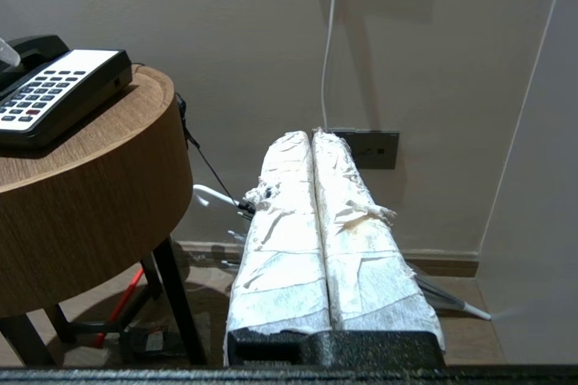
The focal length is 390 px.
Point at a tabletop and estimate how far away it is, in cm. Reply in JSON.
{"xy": [68, 149], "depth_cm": 43.0}
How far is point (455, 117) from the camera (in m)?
0.755
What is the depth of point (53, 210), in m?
0.390
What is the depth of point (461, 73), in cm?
70.2
